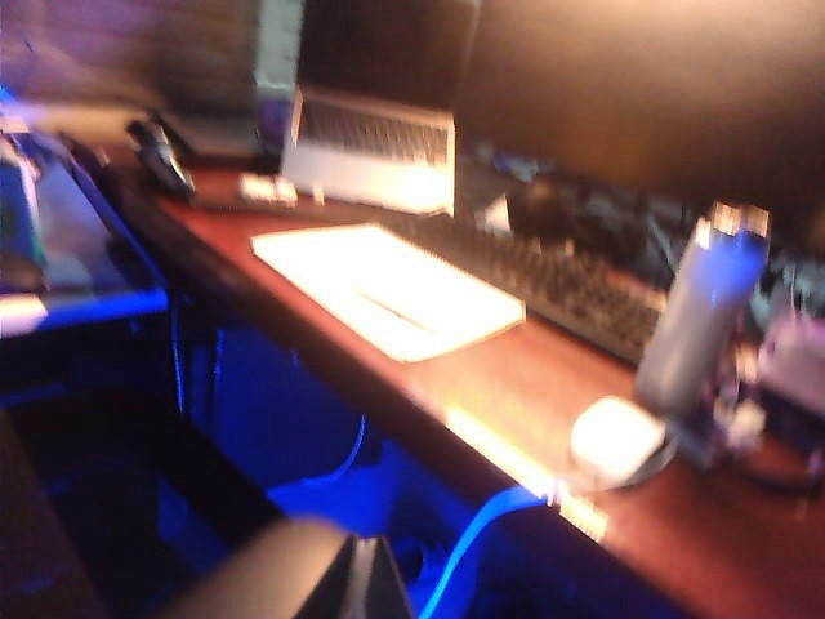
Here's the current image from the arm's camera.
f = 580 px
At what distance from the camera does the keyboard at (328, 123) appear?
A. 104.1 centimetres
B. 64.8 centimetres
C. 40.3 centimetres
A

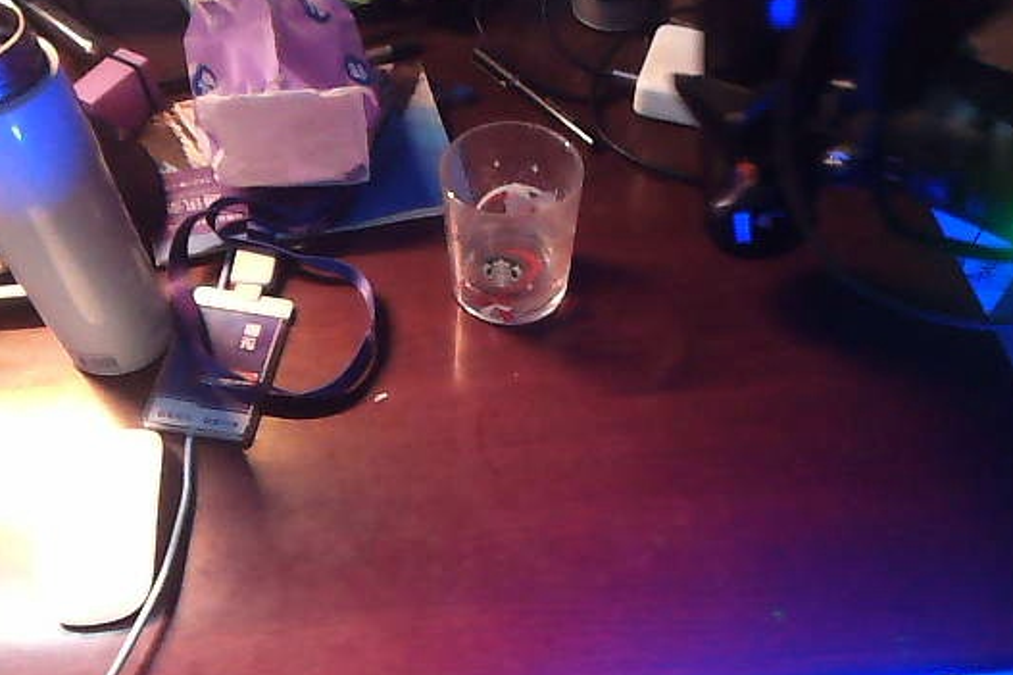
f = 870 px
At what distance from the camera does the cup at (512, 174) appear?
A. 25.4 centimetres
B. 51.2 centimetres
B

